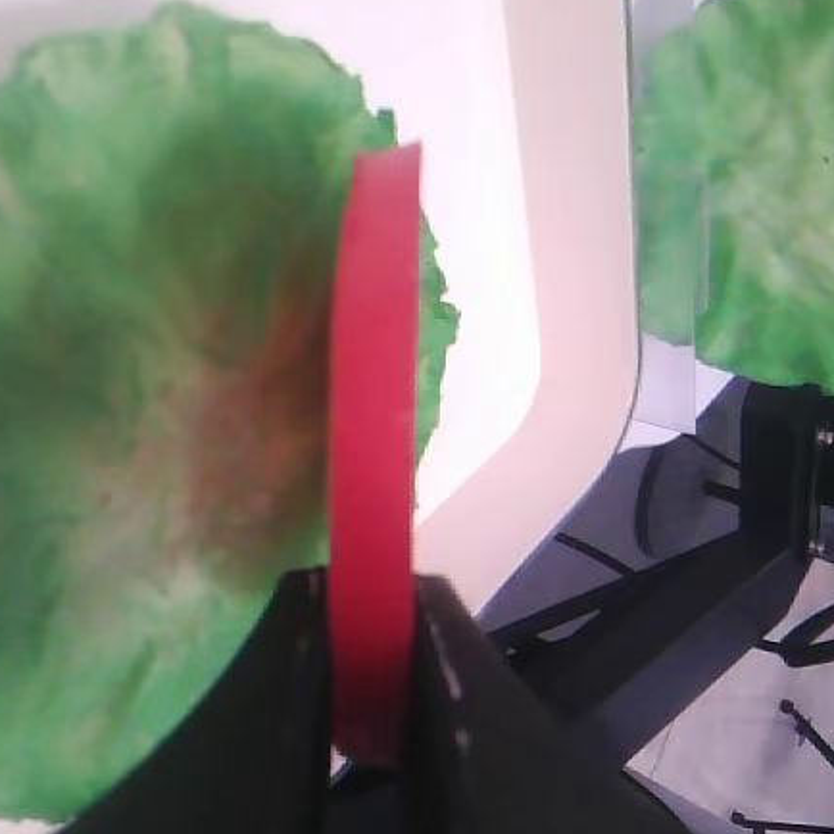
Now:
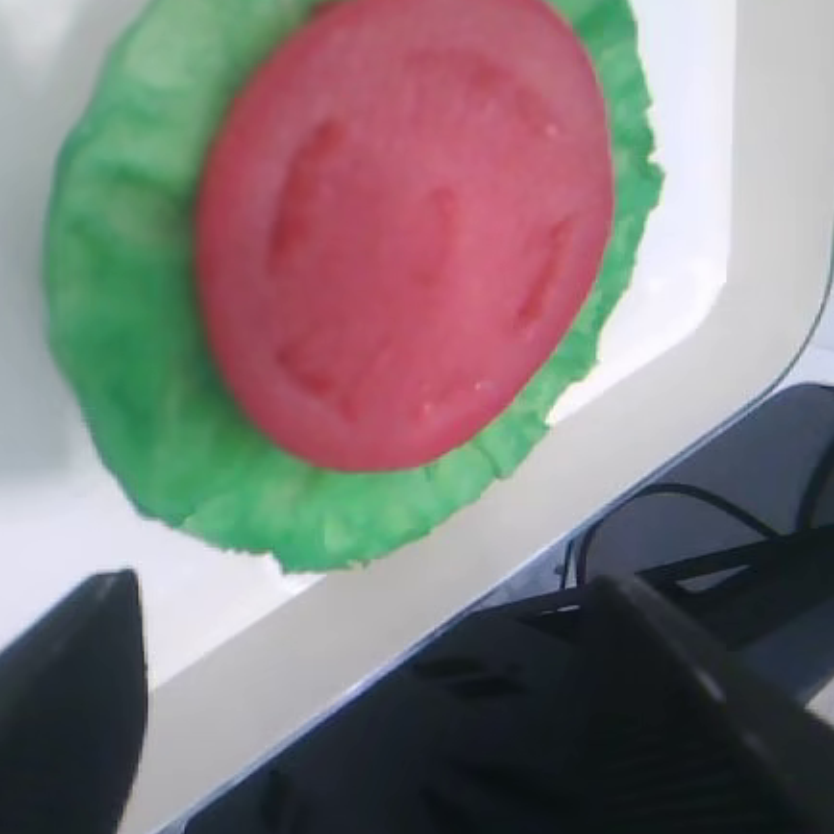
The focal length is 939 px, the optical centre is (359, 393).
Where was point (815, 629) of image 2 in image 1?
[672, 664]
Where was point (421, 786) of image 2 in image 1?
out of view
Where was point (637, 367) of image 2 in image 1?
[465, 475]
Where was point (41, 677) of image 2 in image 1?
on the gripper
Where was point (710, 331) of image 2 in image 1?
[532, 425]
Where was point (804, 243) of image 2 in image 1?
[609, 332]
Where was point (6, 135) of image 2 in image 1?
out of view
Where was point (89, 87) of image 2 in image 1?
out of view
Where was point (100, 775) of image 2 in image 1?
on the gripper
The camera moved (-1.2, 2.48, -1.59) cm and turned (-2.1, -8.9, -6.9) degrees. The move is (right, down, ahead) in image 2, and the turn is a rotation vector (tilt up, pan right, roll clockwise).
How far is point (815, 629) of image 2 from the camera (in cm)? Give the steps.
In image 1: (672, 664)
Lens distortion: small
Corrected for the turn = (672, 664) rotated by (2.1, 8.9, 6.9) degrees = (804, 690)
Parallax in y = 690 - 629 = 61 px
Pixels from centre = 690 - 393 = 297 px
Depth = (focal length * move down - pixels from centre * move ahead) / parallax = (939 * 2.48 - 297 * (-1.59)) / 61 = (2328.72 - (-472.23)) / 61 = 2800.95 / 61 = 45.9 cm
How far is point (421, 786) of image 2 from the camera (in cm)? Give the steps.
In image 1: out of view, so can't triangulate
Estimated depth ~ 44.8 cm
